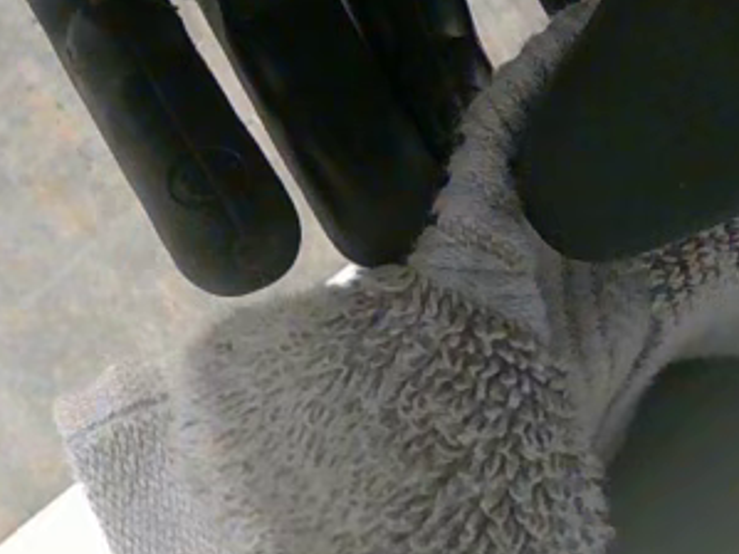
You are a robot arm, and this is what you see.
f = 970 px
point (159, 251) depth estimate	27.1 inches
line length point (58, 528) to point (50, 354)	4.5 inches
point (527, 8) depth (from camera)	27.8 inches
point (50, 354) camera distance	27.1 inches
real distance point (16, 458) to point (58, 325)	3.8 inches
camera depth of point (16, 458)	27.4 inches
